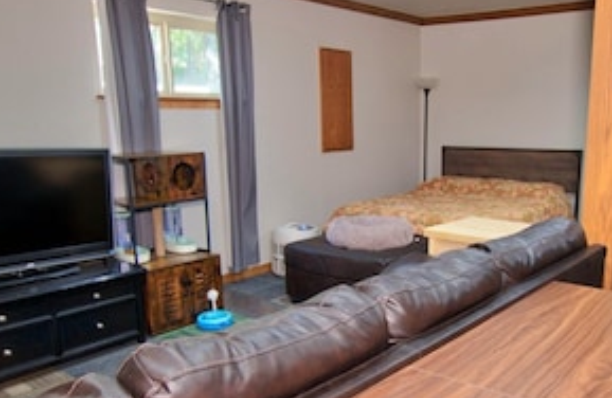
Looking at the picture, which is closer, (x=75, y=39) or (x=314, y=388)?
(x=314, y=388)

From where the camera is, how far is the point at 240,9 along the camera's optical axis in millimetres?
4937

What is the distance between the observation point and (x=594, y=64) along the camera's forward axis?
2.66m

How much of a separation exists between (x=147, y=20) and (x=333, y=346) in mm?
3626

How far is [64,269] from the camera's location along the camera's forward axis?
142 inches

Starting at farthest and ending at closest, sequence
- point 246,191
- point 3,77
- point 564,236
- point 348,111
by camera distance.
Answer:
point 348,111, point 246,191, point 3,77, point 564,236

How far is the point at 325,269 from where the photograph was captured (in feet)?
13.2

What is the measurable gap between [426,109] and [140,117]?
377 cm

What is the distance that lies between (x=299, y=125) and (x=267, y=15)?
3.18 ft

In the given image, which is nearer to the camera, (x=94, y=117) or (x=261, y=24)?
(x=94, y=117)

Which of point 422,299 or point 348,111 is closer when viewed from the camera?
point 422,299

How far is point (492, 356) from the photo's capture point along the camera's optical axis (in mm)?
1399

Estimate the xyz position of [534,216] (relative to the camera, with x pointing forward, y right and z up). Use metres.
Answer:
(4.87, 1.96, -0.16)

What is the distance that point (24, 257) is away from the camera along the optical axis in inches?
135

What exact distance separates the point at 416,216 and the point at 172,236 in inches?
76.7

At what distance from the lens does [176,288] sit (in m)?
3.97

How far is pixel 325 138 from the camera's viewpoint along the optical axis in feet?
19.2

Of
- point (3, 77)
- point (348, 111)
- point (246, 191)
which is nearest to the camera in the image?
point (3, 77)

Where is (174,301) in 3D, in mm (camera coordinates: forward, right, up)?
(3953, -839, -687)

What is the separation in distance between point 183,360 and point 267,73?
4450 mm

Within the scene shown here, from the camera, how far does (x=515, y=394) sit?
119 cm

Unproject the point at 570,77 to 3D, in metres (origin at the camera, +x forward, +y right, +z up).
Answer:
(5.81, 2.67, 1.21)

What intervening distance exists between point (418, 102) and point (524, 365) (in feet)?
19.4
